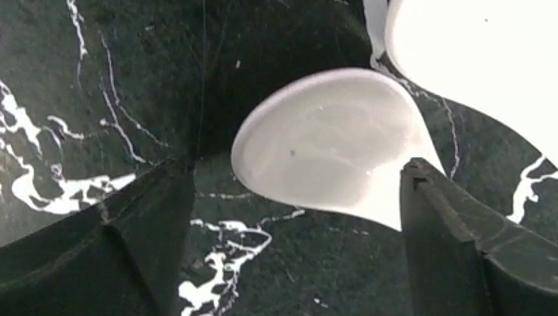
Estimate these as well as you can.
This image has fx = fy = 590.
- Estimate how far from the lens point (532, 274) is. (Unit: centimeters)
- The camera is 7.3 centimeters from point (532, 274).
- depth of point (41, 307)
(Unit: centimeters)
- 7.2 centimeters from the camera.
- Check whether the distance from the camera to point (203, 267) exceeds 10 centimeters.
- yes
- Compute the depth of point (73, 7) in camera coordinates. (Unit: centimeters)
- Close to 13.2 centimeters.
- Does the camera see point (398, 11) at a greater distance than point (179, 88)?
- no
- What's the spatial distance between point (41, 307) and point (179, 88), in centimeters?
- That's roughly 8.2 centimeters.
